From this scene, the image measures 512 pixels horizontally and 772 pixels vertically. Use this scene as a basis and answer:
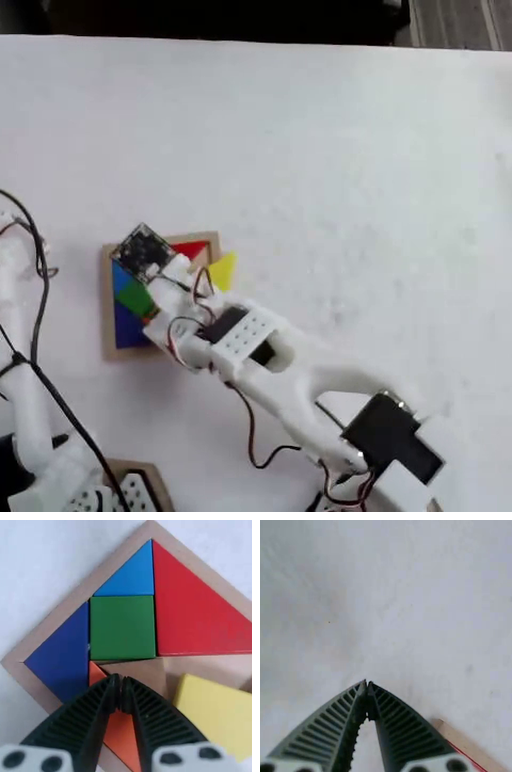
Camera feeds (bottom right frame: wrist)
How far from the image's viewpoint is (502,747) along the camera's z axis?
0.199 m

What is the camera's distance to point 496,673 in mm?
202

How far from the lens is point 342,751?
84mm

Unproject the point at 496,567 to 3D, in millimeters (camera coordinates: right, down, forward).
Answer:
(96, -68, 210)

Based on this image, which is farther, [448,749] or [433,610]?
[433,610]

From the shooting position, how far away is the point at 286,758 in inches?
3.04

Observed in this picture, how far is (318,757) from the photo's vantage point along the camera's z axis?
0.256ft

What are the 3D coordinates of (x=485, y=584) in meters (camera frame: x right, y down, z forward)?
(0.085, -0.053, 0.205)

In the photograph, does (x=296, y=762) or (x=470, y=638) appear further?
(x=470, y=638)

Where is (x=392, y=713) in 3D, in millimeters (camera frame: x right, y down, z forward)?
(3, 29, 101)

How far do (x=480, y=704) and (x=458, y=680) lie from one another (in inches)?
1.09

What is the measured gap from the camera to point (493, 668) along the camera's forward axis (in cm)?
20.2

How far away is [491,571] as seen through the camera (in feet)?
0.682

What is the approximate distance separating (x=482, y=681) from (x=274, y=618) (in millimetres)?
166

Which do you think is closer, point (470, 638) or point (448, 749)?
point (448, 749)

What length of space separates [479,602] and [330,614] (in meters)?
0.124

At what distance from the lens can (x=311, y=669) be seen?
0.531 feet

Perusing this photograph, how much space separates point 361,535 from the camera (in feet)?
0.584

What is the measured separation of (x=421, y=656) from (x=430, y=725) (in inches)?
3.79

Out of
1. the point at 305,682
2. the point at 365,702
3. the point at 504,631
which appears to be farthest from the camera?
the point at 504,631

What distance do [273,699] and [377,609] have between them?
0.095 m

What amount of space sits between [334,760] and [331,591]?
122mm

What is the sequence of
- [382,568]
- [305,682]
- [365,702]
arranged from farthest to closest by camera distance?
[382,568] > [305,682] > [365,702]
